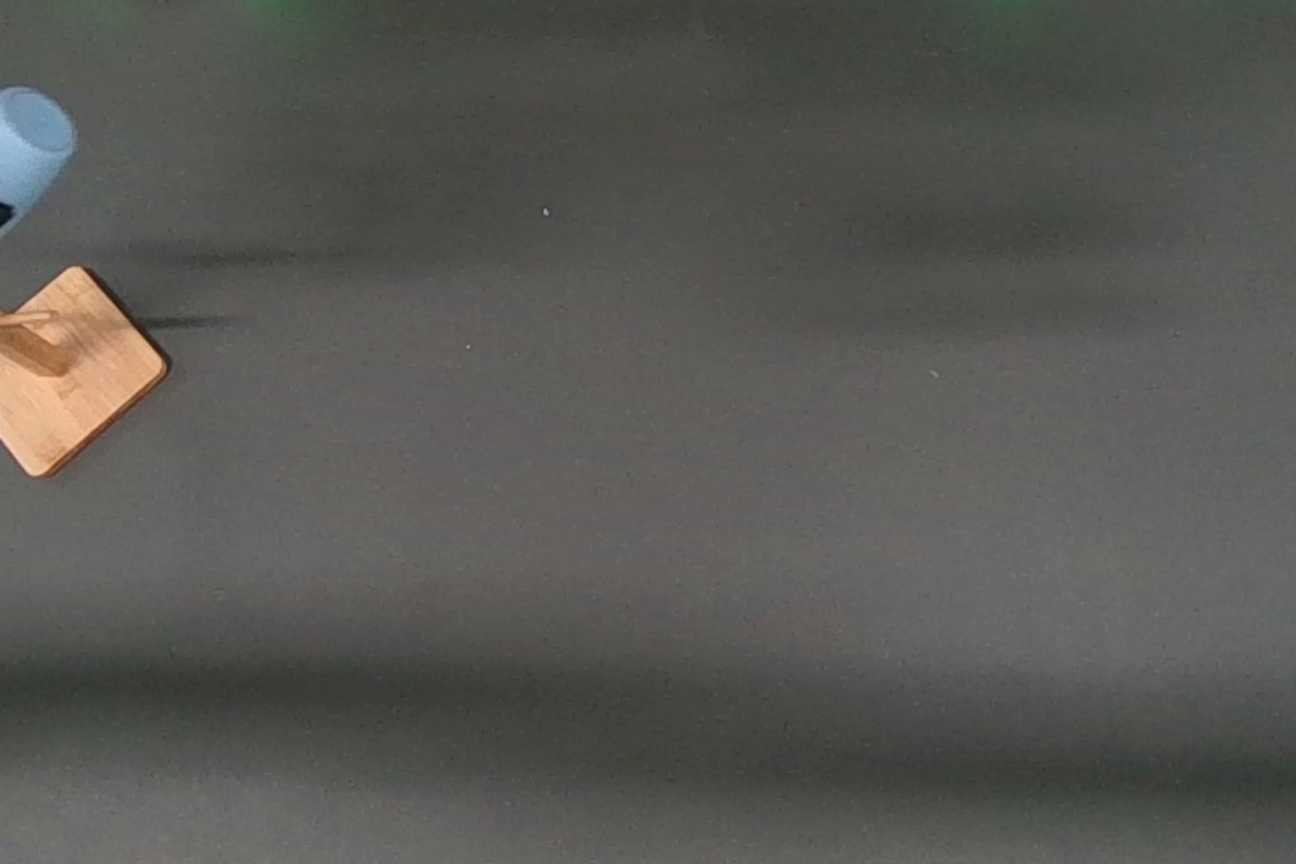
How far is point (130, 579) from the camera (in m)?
1.033
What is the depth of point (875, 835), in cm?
94.1
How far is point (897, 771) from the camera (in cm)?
95.7
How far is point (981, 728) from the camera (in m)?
0.966
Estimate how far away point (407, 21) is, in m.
1.238
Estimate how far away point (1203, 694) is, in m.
0.964
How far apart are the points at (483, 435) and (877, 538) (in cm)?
37.3
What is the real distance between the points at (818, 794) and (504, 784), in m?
0.264
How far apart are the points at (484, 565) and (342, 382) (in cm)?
22.6
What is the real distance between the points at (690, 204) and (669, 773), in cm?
53.2
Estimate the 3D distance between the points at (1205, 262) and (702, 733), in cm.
65.2
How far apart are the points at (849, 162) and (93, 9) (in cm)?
83.8
